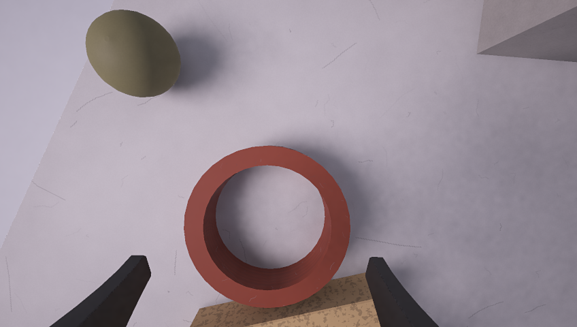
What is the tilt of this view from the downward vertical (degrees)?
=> 5°
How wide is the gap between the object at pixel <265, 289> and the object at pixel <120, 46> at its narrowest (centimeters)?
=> 5.1 centimeters
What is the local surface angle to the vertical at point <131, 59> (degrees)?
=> 55°
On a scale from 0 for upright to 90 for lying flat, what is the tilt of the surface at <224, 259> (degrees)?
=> 0°
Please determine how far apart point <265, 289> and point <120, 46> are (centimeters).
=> 15.0 centimeters
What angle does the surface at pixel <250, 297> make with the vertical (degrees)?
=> 90°
